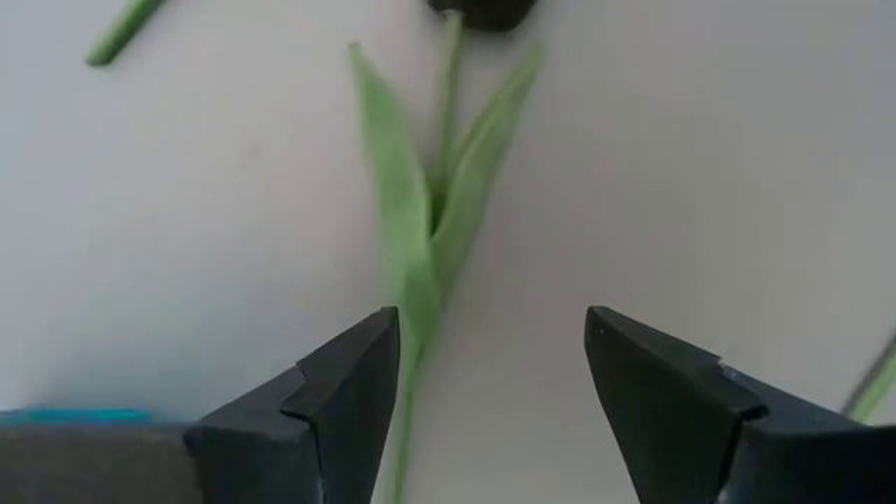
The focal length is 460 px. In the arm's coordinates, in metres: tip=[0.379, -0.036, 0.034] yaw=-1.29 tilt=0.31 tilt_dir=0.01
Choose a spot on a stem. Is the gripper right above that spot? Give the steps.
Stem: pixel (98, 60)
Going straight down, the gripper lands at: (473, 310)
Offset right in the picture ≈ -0.112 m
Offset up in the picture ≈ 0.076 m
Picture right, in the arm's axes = (cos(yaw), sin(yaw)) = (cos(-1.29), sin(-1.29)) = (0.277, -0.961)
Picture up, in the arm's axes = (-sin(yaw), cos(yaw)) = (0.961, 0.277)
Move = offset right × picture right + offset up × picture up = -0.112 × (0.277, -0.961) + 0.076 × (0.961, 0.277) = (0.042, 0.129) m
Target = tip + move = (0.379, -0.036) + (0.042, 0.129) = (0.421, 0.093) m
Distance to move = √(0.042² + 0.129²) = 0.136 m
Lined up (within 0.02 m)? 0.136 ≥ 0.02, so no
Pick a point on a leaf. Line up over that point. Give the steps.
Leaf: pixel (478, 160)
Going straight down, the gripper lands at: (473, 310)
Offset right in the picture ≈ 0.000 m
Offset up in the picture ≈ 0.047 m
Picture right, in the arm's axes = (cos(yaw), sin(yaw)) = (cos(-1.29), sin(-1.29)) = (0.277, -0.961)
Picture up, in the arm's axes = (-sin(yaw), cos(yaw)) = (0.961, 0.277)
Move = offset right × picture right + offset up × picture up = 0.000 × (0.277, -0.961) + 0.047 × (0.961, 0.277) = (0.045, 0.013) m
Target = tip + move = (0.379, -0.036) + (0.045, 0.013) = (0.424, -0.023) m
Distance to move = √(0.045² + 0.013²) = 0.047 m
Already lined up (within 0.02 m)? 0.047 ≥ 0.02, so no
